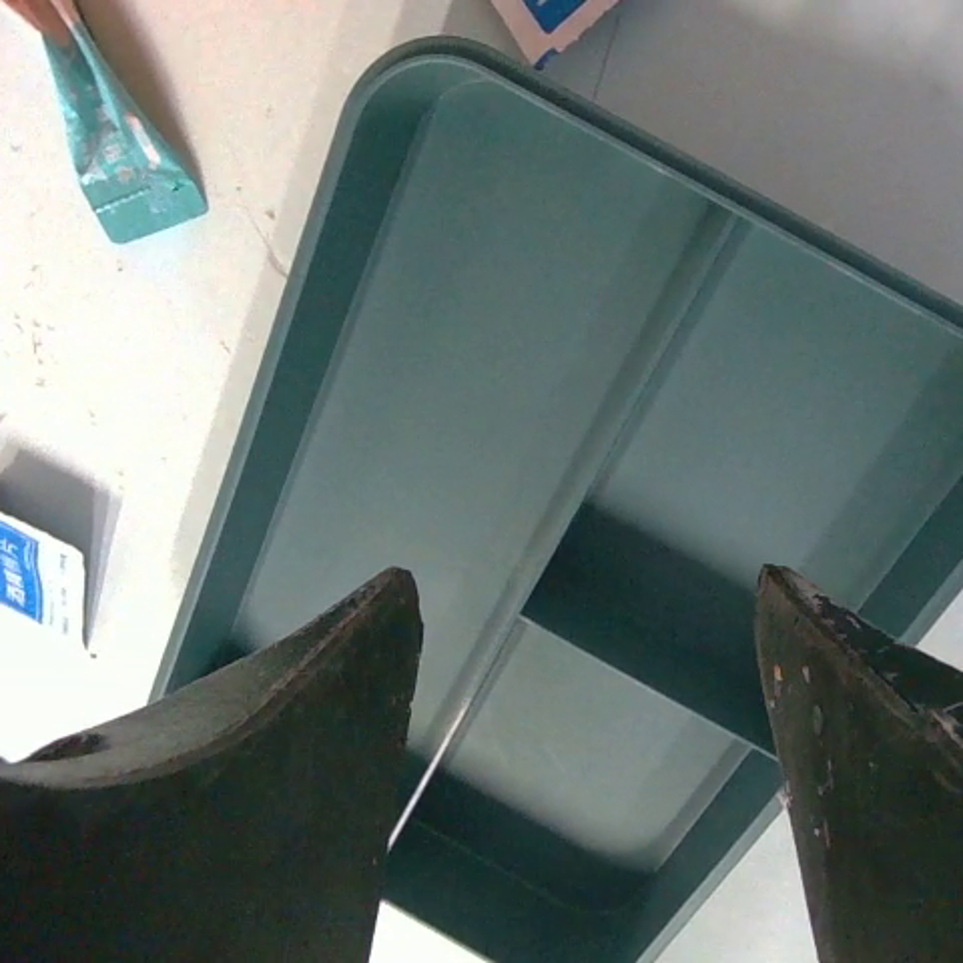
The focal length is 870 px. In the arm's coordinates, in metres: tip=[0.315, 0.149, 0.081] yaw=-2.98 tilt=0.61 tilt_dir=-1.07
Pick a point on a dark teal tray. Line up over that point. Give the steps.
Dark teal tray: at (614, 396)
Going straight down, the gripper lands at: (648, 472)
Error right in the image ≈ -0.008 m
Error up in the image ≈ 0.019 m
Image right, in the arm's axes = (cos(yaw), sin(yaw)) = (cos(-2.98), sin(-2.98)) = (-0.987, -0.161)
Image up, in the arm's axes = (-sin(yaw), cos(yaw)) = (0.161, -0.987)
Move = error right × image right + error up × image up = -0.008 × (-0.987, -0.161) + 0.019 × (0.161, -0.987) = (0.011, -0.017) m
Target = tip + move = (0.315, 0.149) + (0.011, -0.017) = (0.326, 0.132) m
Distance to move = √(0.011² + (-0.017)²) = 0.02025 m
Lined up already (within 0.02 m)? 0.02025 ≥ 0.02, so no
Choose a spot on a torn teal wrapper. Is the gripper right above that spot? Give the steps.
Torn teal wrapper: at (135, 181)
Going straight down, the gripper lands at: (648, 472)
Error right in the image ≈ -0.126 m
Error up in the image ≈ 0.068 m
Image right, in the arm's axes = (cos(yaw), sin(yaw)) = (cos(-2.98), sin(-2.98)) = (-0.987, -0.161)
Image up, in the arm's axes = (-sin(yaw), cos(yaw)) = (0.161, -0.987)
Move = error right × image right + error up × image up = -0.126 × (-0.987, -0.161) + 0.068 × (0.161, -0.987) = (0.135, -0.047) m
Target = tip + move = (0.315, 0.149) + (0.135, -0.047) = (0.450, 0.102) m
Distance to move = √(0.135² + (-0.047)²) = 0.143 m
Lined up (within 0.02 m)? 0.143 ≥ 0.02, so no
